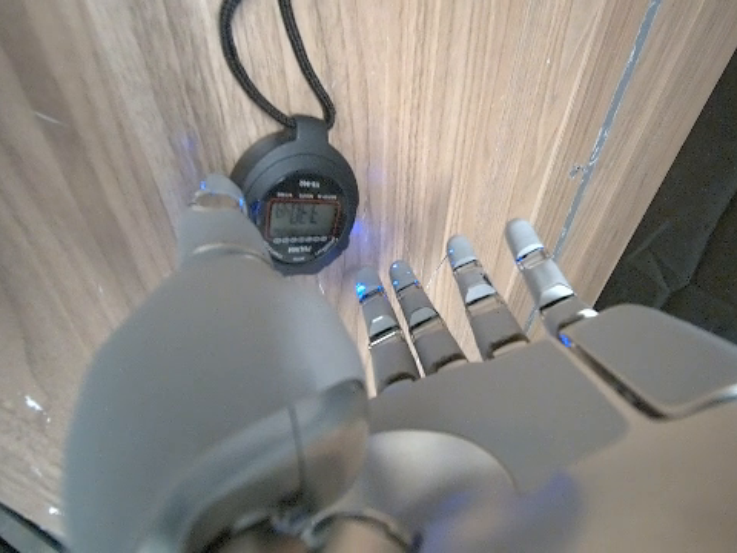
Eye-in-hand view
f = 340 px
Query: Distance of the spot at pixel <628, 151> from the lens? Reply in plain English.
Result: 14.0 inches.
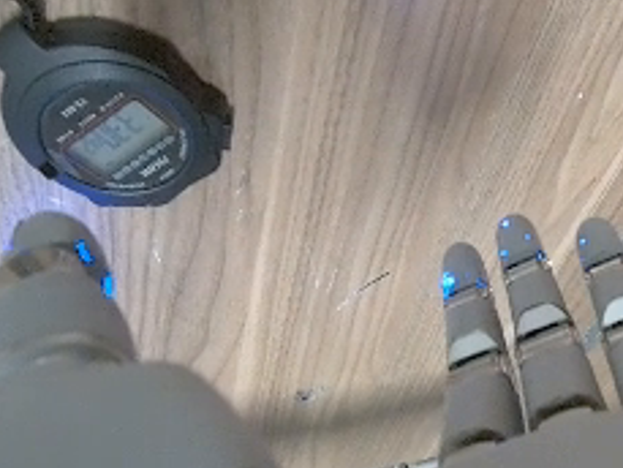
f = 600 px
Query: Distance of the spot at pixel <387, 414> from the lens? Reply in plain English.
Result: 17.8 inches.
